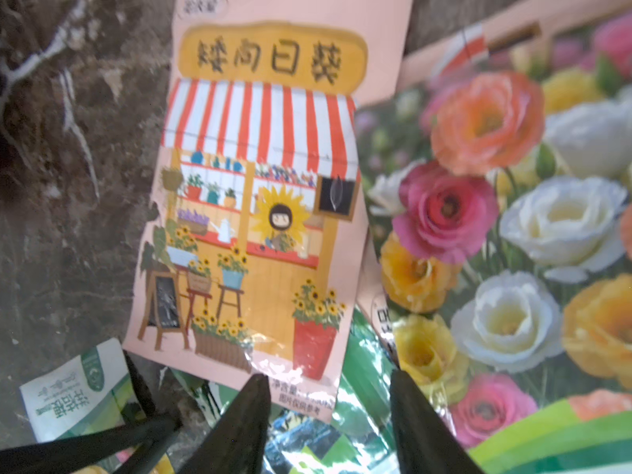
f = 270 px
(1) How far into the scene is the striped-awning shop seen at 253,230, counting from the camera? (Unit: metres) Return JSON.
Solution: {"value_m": 0.123}
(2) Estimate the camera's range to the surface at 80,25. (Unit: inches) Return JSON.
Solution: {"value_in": 6.0}
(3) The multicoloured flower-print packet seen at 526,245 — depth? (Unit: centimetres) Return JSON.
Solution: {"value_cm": 8.8}
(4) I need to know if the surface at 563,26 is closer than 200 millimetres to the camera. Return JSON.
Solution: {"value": true}
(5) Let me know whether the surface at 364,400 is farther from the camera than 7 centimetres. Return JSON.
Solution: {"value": true}
